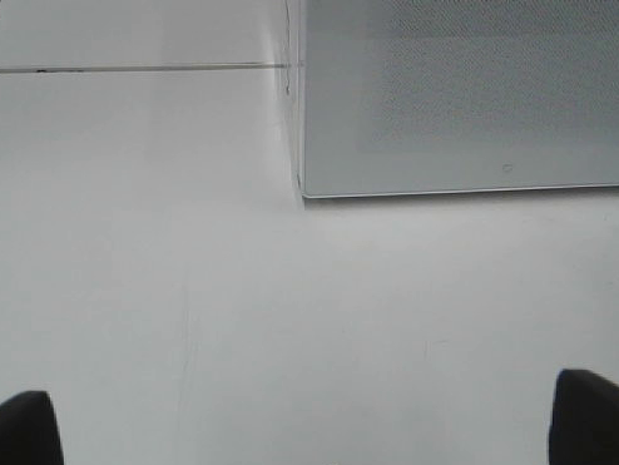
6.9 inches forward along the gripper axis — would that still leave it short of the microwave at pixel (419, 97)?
yes

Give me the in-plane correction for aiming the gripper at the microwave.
right: 3.2 inches / up: 1.3 inches

